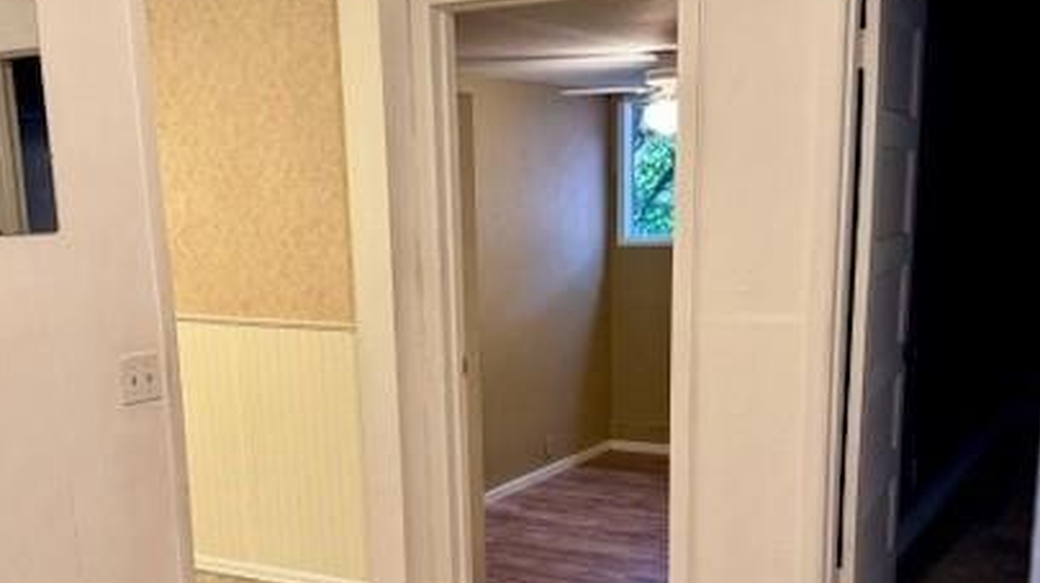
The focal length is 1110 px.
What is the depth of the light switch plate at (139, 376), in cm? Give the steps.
Endpoints: (142, 353), (142, 405)
Physical span ≈ 13.1 cm
Apparent span = 405 - 353 = 52 px
Depth = focal length * physical span / apparent span = 1110 * 13.1 / 52 = 279.6 cm
